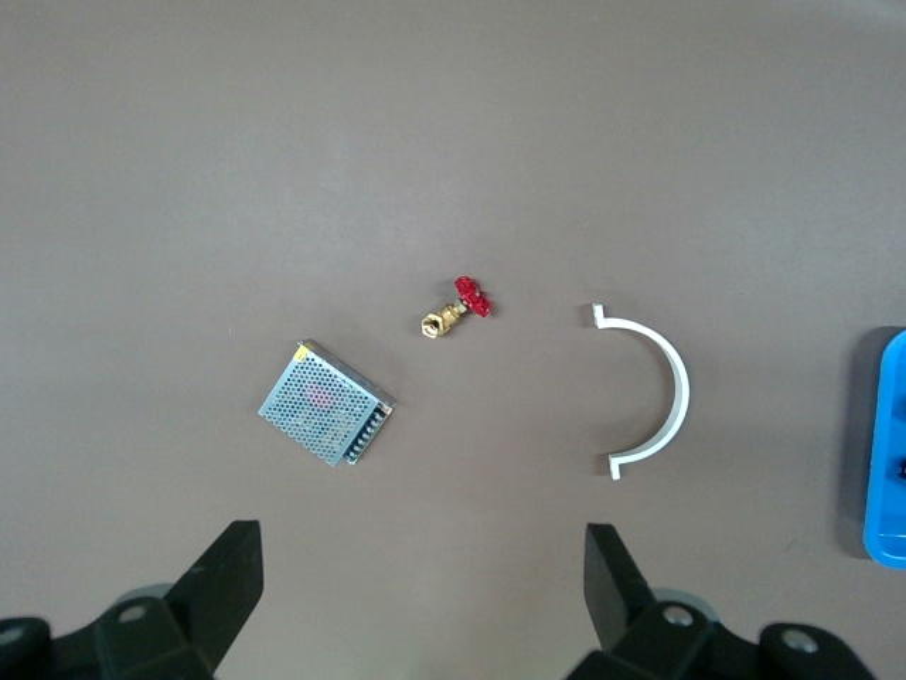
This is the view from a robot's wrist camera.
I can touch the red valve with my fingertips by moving 27 mm to the right, 76 mm up and 434 mm forward.
